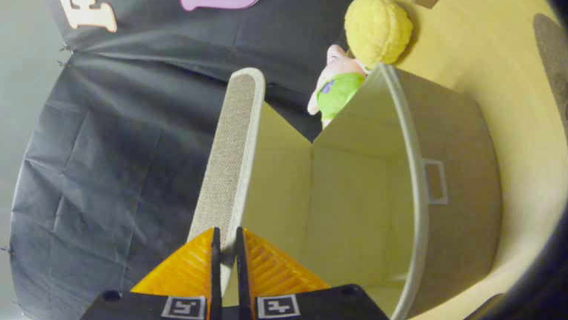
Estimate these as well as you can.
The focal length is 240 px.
Depth of point <164, 76> from the viewer in centimetres? Roughly is fine.

90 cm

Looking at this photo, what's the depth of point <106, 214> in centimetres? Roughly is fine.

75 cm

How far from point <66, 231> is the plush toy at <367, 45> in centimetres? Roughly is fine.

124 cm

